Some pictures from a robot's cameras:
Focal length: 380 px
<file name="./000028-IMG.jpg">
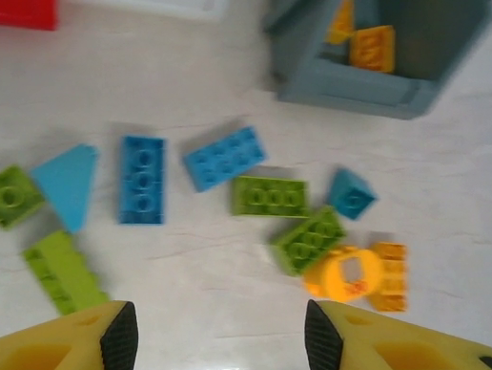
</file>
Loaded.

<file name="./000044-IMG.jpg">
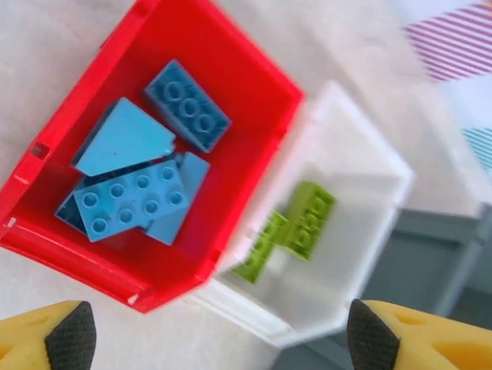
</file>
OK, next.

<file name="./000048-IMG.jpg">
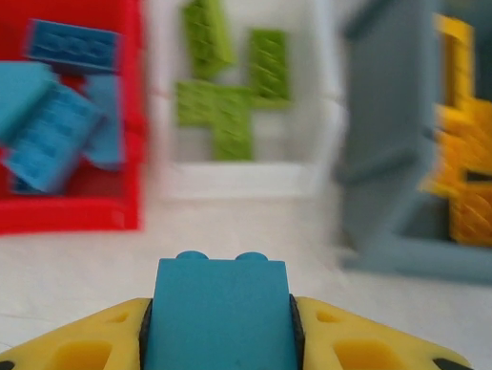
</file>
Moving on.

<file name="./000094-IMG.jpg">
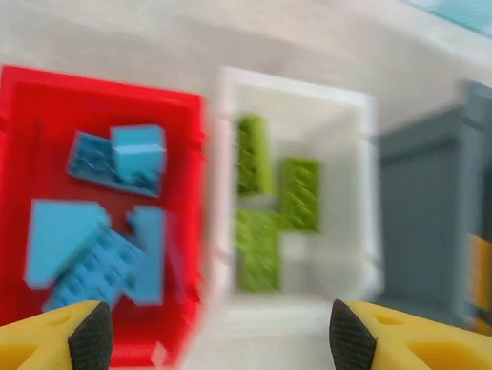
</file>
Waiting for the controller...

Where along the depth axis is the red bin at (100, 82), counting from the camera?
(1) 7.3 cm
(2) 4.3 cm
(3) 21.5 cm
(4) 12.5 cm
3
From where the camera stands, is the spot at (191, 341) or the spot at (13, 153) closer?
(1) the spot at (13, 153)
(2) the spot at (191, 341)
1
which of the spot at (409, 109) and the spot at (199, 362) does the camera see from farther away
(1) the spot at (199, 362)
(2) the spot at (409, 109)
2
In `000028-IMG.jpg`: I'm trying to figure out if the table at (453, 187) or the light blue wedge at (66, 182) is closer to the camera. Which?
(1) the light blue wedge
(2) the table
1
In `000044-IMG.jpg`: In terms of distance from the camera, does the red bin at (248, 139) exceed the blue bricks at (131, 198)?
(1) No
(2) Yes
2
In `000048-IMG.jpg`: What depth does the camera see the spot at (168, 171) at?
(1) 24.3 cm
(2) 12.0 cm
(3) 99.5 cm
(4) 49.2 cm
1
